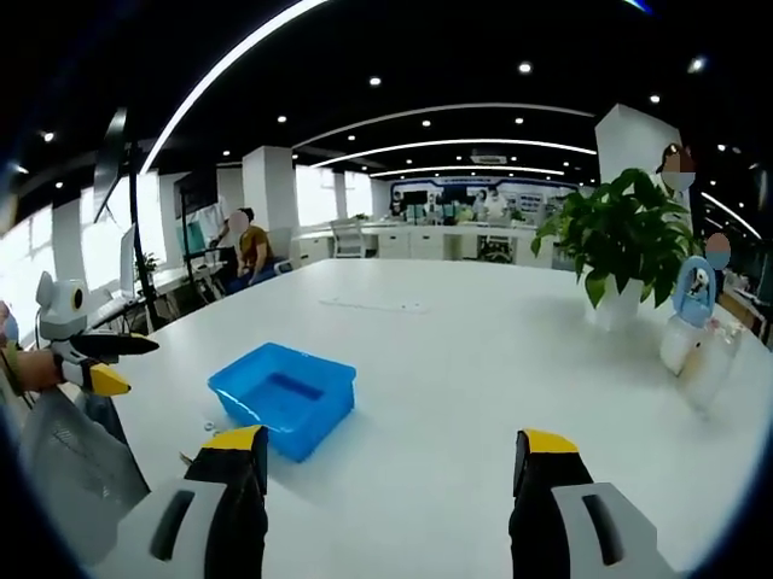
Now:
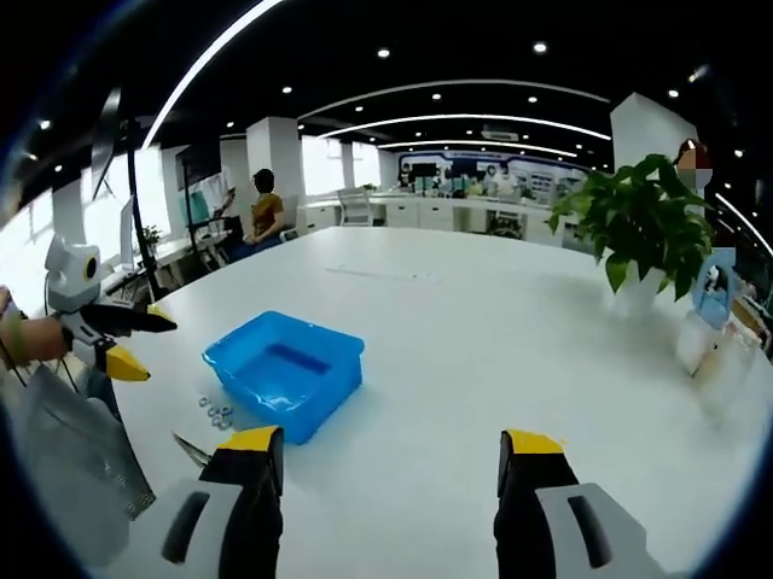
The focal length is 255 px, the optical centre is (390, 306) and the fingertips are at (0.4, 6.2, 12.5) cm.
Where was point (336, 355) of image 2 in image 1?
[329, 382]
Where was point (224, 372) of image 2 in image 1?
[228, 399]
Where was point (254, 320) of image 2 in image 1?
[254, 351]
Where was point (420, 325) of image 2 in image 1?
[410, 352]
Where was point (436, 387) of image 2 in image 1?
[424, 409]
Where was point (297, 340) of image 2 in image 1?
[294, 369]
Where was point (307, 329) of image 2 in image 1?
[303, 359]
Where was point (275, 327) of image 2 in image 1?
[275, 358]
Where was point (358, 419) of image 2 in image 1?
[352, 439]
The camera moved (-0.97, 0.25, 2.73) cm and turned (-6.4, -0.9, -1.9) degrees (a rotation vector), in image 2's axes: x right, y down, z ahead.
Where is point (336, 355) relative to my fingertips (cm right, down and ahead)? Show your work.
Match in image 1: (329, 382)
Lens distortion: small
With the camera's turn undone = (329, 382) rotated by (6.4, 0.9, 1.9) degrees = (333, 350)
Shift in y = 350 − 355 = -5 px, too small to triangulate
Depth by eye ≈ 28.1 cm
Right of the camera ≈ -6.1 cm
Down from the camera ≈ 5.5 cm
Offset = (right, down, depth) − fingertips = (-6.1, 5.5, 28.1) − (0.4, 6.2, 12.5) = (-6.5, -0.7, 15.6) cm
Would the fingertips close on that exact spot? no
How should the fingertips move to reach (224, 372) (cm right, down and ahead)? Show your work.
Match in image 1: (228, 399)
Lens distortion: too large to triangulate
Depth by eye ≈ 22.1 cm
Right of the camera ≈ -17.5 cm
Down from the camera ≈ 6.9 cm
Offset = (right, down, depth) − fingertips = (-17.5, 6.9, 22.1) − (0.4, 6.2, 12.5) = (-17.9, 0.7, 9.6) cm
Would the fingertips close on that exact spot? no
